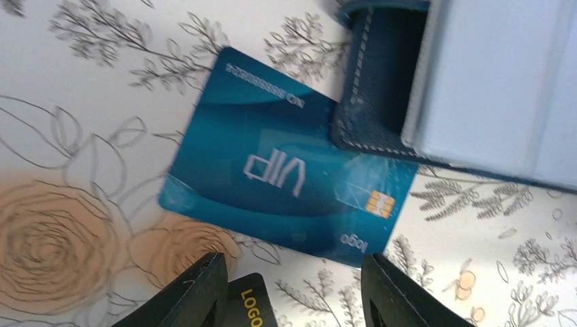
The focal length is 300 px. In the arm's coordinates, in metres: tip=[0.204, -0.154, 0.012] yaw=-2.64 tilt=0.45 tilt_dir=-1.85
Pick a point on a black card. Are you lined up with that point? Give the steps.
Black card: pixel (250, 306)
Going straight down, the gripper lands at: (286, 256)
Error right in the picture ~ -0.014 m
Error up in the picture ~ -0.016 m
Picture right, in the arm's axes = (cos(yaw), sin(yaw)) = (cos(-2.64), sin(-2.64)) = (-0.877, -0.481)
Picture up, in the arm's axes = (-sin(yaw), cos(yaw)) = (0.481, -0.877)
Move = error right * picture right + error up * picture up = -0.014 * (-0.877, -0.481) + (-0.016) * (0.481, -0.877) = (0.005, 0.021) m
Goal = tip + move = (0.204, -0.154) + (0.005, 0.021) = (0.209, -0.133) m
Length of the move = sqrt(0.005**2 + 0.021**2) = 0.022 m
Lined up (within 0.02 m)? 0.022 >= 0.02, so no
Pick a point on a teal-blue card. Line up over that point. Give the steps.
Teal-blue card: pixel (286, 177)
Going straight down, the gripper lands at: (286, 256)
Error right in the picture ~ 0.001 m
Error up in the picture ~ 0.028 m
Picture right, in the arm's axes = (cos(yaw), sin(yaw)) = (cos(-2.64), sin(-2.64)) = (-0.877, -0.481)
Picture up, in the arm's axes = (-sin(yaw), cos(yaw)) = (0.481, -0.877)
Move = error right * picture right + error up * picture up = 0.001 * (-0.877, -0.481) + 0.028 * (0.481, -0.877) = (0.013, -0.025) m
Goal = tip + move = (0.204, -0.154) + (0.013, -0.025) = (0.217, -0.179) m
Length of the move = sqrt(0.013**2 + (-0.025)**2) = 0.028 m
Lined up already (within 0.02 m)? 0.028 >= 0.02, so no
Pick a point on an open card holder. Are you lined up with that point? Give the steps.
Open card holder: pixel (490, 88)
Going straight down, the gripper lands at: (286, 256)
Error right in the picture ~ 0.065 m
Error up in the picture ~ 0.057 m
Picture right, in the arm's axes = (cos(yaw), sin(yaw)) = (cos(-2.64), sin(-2.64)) = (-0.877, -0.481)
Picture up, in the arm's axes = (-sin(yaw), cos(yaw)) = (0.481, -0.877)
Move = error right * picture right + error up * picture up = 0.065 * (-0.877, -0.481) + 0.057 * (0.481, -0.877) = (-0.030, -0.081) m
Goal = tip + move = (0.204, -0.154) + (-0.030, -0.081) = (0.174, -0.235) m
Length of the move = sqrt((-0.030)**2 + (-0.081)**2) = 0.086 m
Lined up (within 0.02 m)? 0.086 >= 0.02, so no
